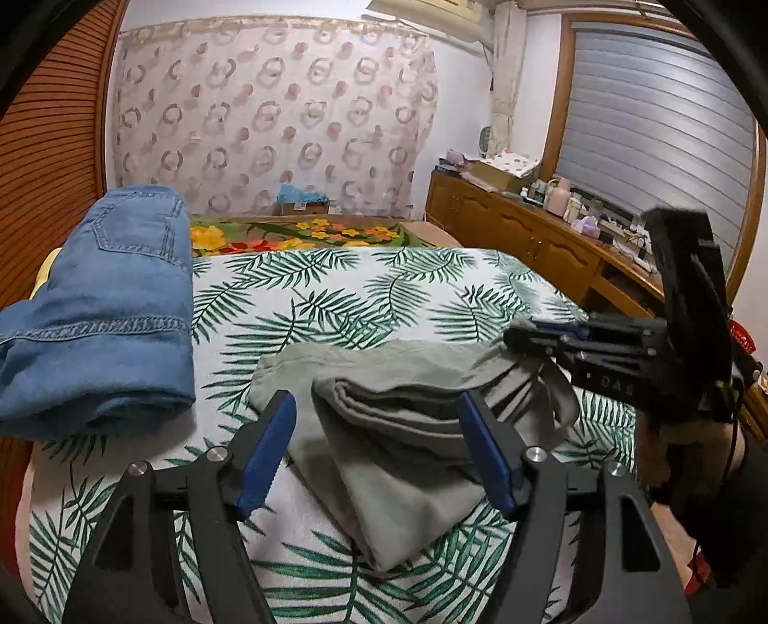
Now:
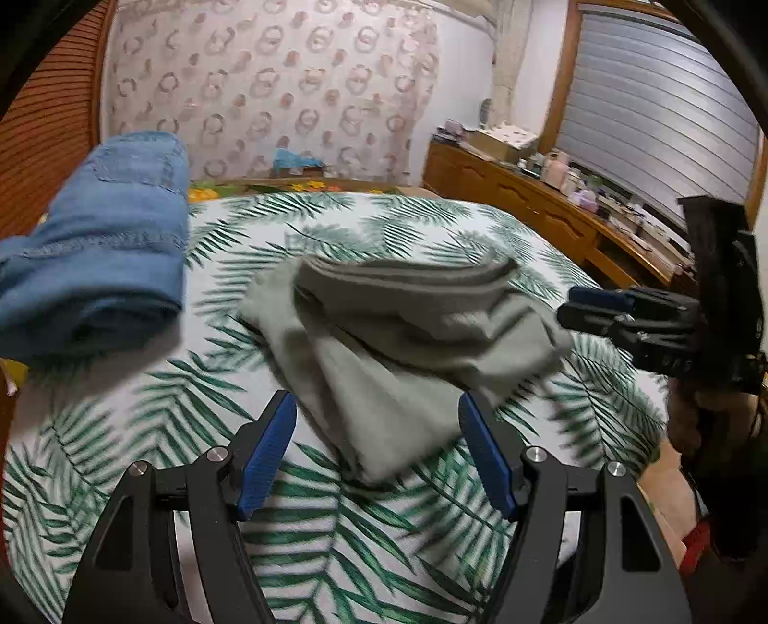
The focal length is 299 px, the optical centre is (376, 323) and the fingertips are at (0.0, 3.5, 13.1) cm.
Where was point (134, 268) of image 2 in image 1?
[143, 363]
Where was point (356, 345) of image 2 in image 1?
[367, 443]
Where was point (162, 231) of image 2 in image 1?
[166, 315]
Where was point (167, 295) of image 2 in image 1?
[179, 391]
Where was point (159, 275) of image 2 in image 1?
[169, 369]
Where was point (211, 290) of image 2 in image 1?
[221, 370]
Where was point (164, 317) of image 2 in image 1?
[177, 407]
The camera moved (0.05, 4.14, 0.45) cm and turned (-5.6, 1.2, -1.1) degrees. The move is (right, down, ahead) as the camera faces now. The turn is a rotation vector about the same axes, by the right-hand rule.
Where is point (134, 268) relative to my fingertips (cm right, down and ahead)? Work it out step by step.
In image 1: (143, 363)
Lens distortion: too large to triangulate
Depth by eye ≈ 13.5 cm
Right of the camera ≈ -14.8 cm
Down from the camera ≈ -3.4 cm
From the fingertips = (right, down, depth) - fingertips = (-14.8, -3.4, 13.5) - (0.0, 3.5, 13.1) = (-14.8, -6.9, 0.4) cm
Between the fingers? no
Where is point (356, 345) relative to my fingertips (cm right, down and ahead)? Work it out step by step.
In image 1: (367, 443)
Lens distortion: too large to triangulate
Depth by eye ≈ 16.5 cm
Right of the camera = (x - centre x) × depth / focal length = (356 - 376) × 16.5 / 299 = -1.1 cm
Down from the camera = (y - centre y) × depth / focal length = (345 - 323) × 16.5 / 299 = 1.2 cm
From the fingertips = (right, down, depth) - fingertips = (-1.1, 1.2, 16.5) - (0.0, 3.5, 13.1) = (-1.1, -2.3, 3.4) cm
Between the fingers? no
